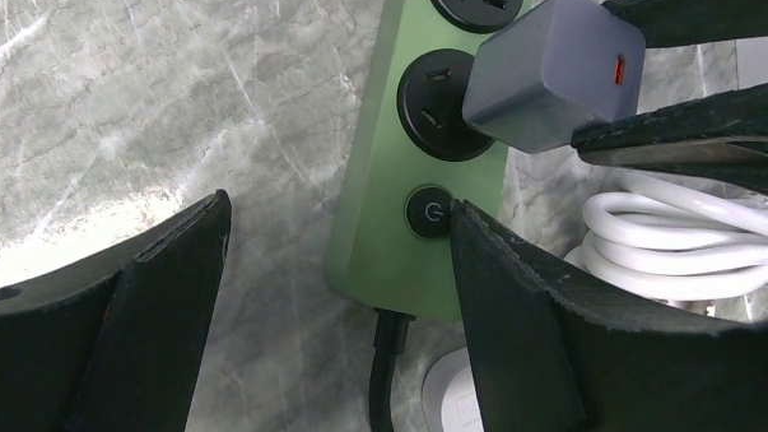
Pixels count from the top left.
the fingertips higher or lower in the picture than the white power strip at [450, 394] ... Higher.
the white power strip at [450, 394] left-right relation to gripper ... Right.
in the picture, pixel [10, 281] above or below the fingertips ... Below.
